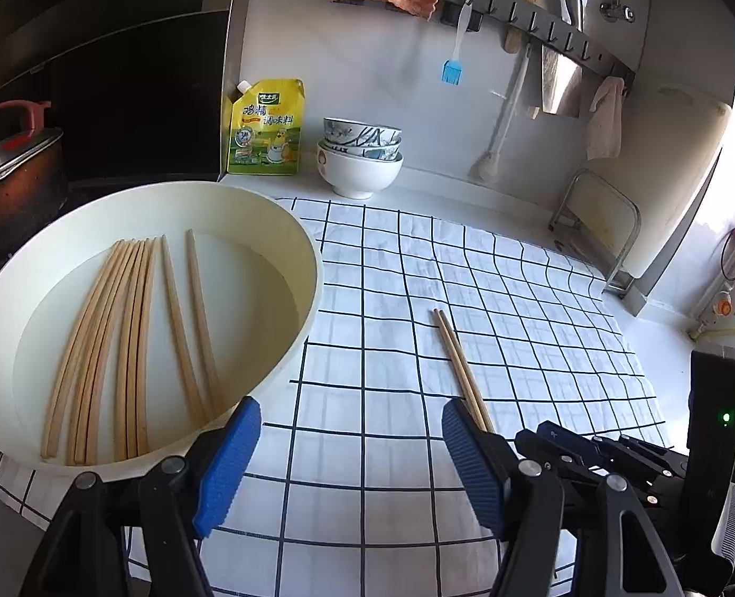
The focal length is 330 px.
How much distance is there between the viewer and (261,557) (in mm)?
130

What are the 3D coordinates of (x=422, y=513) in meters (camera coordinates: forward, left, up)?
(0.171, -0.037, -0.136)

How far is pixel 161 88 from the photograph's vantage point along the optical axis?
1.168 ft

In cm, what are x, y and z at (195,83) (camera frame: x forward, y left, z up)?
(36.4, 25.7, 33.8)

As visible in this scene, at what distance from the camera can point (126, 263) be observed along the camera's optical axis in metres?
0.246

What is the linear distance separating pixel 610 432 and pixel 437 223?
34.3 cm

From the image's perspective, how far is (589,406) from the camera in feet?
0.879

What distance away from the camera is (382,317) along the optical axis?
0.984ft

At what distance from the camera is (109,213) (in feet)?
0.803

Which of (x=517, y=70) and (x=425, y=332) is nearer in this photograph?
(x=425, y=332)

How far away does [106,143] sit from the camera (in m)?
0.392

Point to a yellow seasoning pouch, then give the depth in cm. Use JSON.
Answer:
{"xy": [267, 129], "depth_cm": 48.3}

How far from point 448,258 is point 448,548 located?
0.333 meters

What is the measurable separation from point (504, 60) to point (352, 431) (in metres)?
0.614

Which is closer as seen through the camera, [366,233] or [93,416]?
[93,416]

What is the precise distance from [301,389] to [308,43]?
52.7cm

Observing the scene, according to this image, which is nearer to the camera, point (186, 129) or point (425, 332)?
point (425, 332)

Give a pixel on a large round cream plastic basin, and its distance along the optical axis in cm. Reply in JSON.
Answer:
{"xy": [300, 261], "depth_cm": 24.5}

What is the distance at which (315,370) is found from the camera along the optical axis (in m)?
0.242
